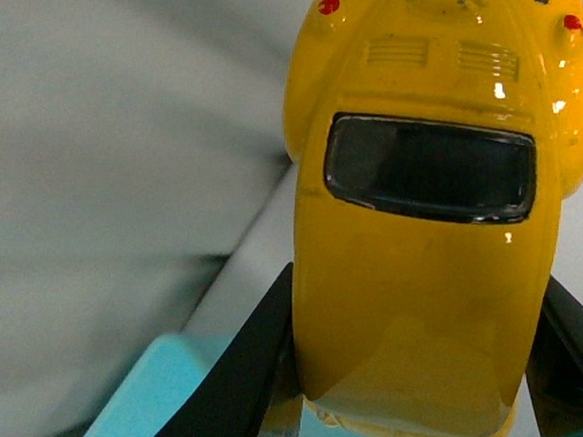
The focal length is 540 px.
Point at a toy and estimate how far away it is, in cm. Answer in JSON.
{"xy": [442, 92], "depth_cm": 7.2}
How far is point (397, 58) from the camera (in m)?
0.075
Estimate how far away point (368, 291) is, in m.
0.072
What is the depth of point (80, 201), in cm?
20.6
